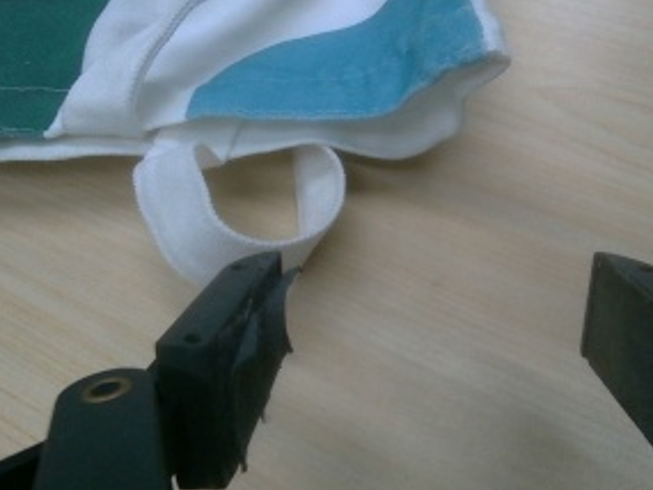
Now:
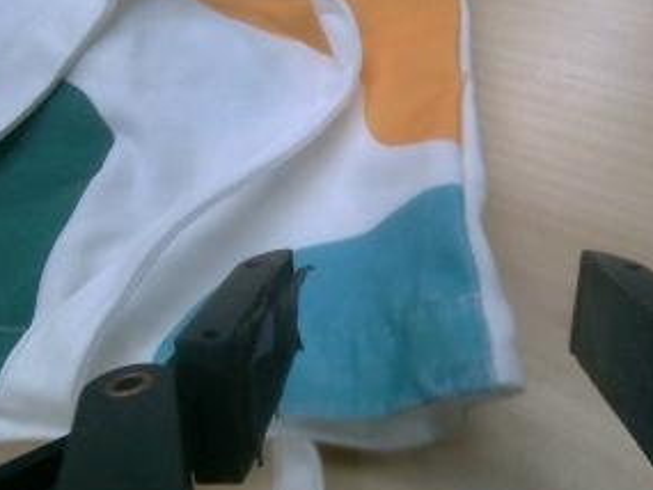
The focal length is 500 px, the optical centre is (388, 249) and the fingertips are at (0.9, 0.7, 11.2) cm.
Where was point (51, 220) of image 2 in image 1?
[90, 4]
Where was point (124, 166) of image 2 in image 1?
out of view
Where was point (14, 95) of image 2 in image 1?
out of view
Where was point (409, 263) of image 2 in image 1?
[413, 12]
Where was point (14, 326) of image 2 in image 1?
[63, 88]
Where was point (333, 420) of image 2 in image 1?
[349, 120]
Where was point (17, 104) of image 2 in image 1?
out of view
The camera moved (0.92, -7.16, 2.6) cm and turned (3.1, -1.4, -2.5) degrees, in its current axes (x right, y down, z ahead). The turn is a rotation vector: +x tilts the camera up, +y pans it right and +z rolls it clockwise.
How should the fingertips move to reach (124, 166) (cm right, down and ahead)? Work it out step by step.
Match in image 1: out of view, so can't triangulate
Estimated depth ≈ 18.9 cm
Right of the camera = (x - centre x) · depth / focal length = (124 - 388) · 18.9 / 500 = -10.0 cm
Down from the camera = (y - centre y) · depth / focal length = (166 - 249) · 18.9 / 500 = -3.1 cm
From the fingertips = (right, down, depth) - fingertips = (-10.0, -3.1, 18.9) - (0.9, 0.7, 11.2) = (-10.9, -3.8, 7.7) cm
Between the fingers? no
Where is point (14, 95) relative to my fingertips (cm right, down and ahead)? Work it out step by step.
Match in image 1: out of view, so can't triangulate
Estimated depth ≈ 20.9 cm
Right of the camera ≈ -15.8 cm
Down from the camera ≈ -6.5 cm
From the fingertips = (right, down, depth) - fingertips = (-15.8, -6.5, 20.9) - (0.9, 0.7, 11.2) = (-16.7, -7.2, 9.7) cm
Between the fingers? no
